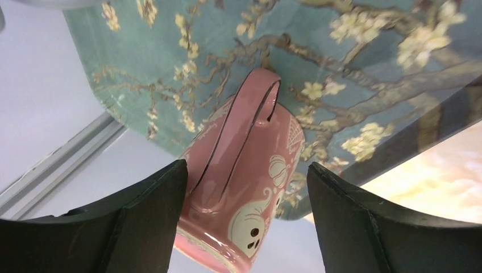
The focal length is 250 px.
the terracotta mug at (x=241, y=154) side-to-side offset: Left: 2 millimetres.
